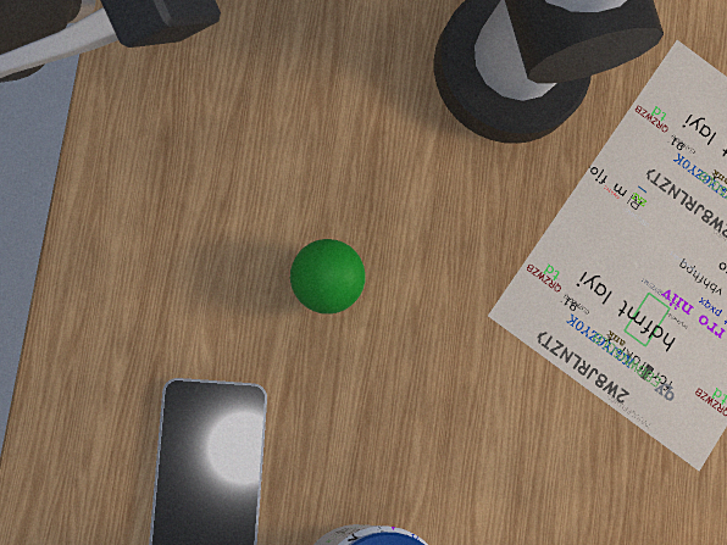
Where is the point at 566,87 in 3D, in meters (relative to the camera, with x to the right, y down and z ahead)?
(0.162, -0.148, 0.977)

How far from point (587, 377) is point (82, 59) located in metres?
0.468

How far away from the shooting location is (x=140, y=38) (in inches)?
21.29

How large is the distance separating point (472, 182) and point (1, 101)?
36.65 inches

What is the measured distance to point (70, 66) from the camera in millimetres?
1716

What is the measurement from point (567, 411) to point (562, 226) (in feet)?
0.492

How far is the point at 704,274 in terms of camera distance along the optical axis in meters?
1.003

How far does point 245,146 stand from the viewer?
96.0cm

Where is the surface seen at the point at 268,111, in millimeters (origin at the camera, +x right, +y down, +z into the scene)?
(-75, -127, 969)

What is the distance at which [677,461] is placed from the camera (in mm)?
969

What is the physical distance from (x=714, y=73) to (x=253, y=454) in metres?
0.505

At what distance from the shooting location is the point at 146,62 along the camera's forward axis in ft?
3.150

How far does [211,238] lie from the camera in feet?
3.091

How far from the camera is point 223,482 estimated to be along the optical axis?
0.901 metres
